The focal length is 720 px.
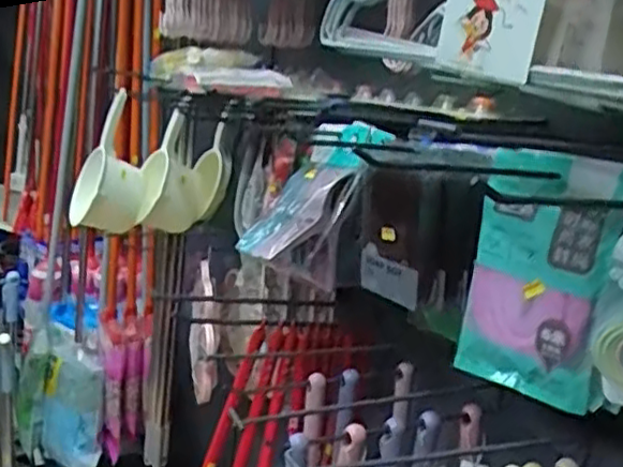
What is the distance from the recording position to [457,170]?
27.85 inches

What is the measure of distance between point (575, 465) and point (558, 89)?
41.3cm

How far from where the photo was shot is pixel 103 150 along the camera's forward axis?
1.337 meters

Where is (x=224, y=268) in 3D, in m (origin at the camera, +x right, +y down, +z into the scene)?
(-0.181, 0.073, 1.501)

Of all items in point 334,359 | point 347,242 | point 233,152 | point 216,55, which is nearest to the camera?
point 347,242

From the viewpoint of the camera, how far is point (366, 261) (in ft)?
2.612

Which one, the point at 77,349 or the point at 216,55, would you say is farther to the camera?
the point at 77,349

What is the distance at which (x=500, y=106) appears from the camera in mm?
820

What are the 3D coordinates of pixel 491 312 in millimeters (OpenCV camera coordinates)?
(171, 75, 699)

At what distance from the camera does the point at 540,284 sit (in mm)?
662

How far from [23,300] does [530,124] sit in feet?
6.283

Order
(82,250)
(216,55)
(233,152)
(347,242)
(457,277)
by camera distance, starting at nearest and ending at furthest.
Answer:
(457,277), (347,242), (216,55), (233,152), (82,250)

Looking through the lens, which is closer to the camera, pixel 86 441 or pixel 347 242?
pixel 347 242

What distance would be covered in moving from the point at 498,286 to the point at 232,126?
0.767m

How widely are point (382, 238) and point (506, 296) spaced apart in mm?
140

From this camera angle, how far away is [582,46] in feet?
1.639

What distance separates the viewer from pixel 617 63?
49.6 centimetres

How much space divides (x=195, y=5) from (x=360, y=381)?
25.05 inches

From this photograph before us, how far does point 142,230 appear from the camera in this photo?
148.2cm

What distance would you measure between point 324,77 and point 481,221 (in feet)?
1.529

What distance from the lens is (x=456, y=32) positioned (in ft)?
1.700

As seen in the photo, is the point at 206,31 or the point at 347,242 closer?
the point at 347,242

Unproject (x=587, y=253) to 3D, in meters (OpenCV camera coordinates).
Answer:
(0.237, 0.017, 0.637)
